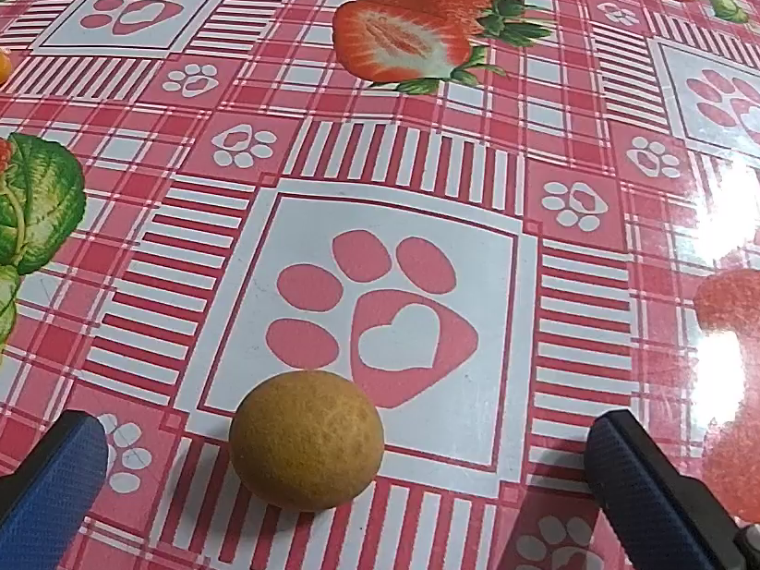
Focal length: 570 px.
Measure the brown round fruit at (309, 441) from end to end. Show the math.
Real size ≈ 2.7 cm
Edge pixels: (230, 441), (383, 441)
Size in pixels = 383 − 230 = 153 px
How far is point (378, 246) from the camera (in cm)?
14.2
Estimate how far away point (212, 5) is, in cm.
21.5
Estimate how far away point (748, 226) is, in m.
0.147
